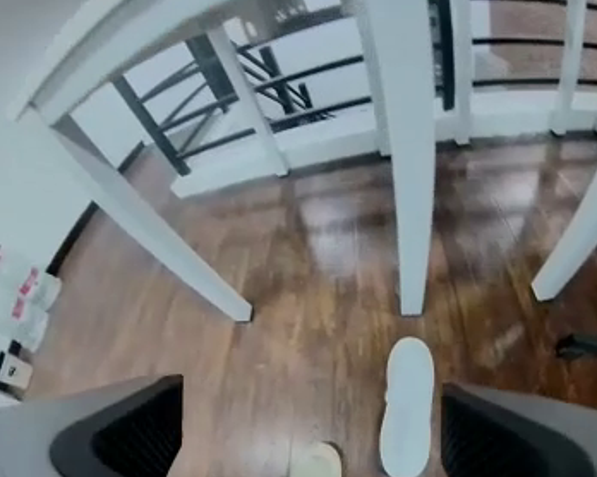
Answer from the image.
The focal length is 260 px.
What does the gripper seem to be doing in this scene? It seems to be approaching a pale, elongated item lying on the floor, perhaps to pick it up.
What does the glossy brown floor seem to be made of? It seems to be made of wood or wood-look planks.
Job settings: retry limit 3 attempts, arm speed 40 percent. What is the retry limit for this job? The retry limit is 3 attempts.
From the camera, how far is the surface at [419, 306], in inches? about 23.6 in
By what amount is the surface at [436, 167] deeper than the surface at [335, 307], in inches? about 9.1 in
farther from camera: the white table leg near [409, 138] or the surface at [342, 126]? the surface at [342, 126]
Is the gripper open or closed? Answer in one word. Open
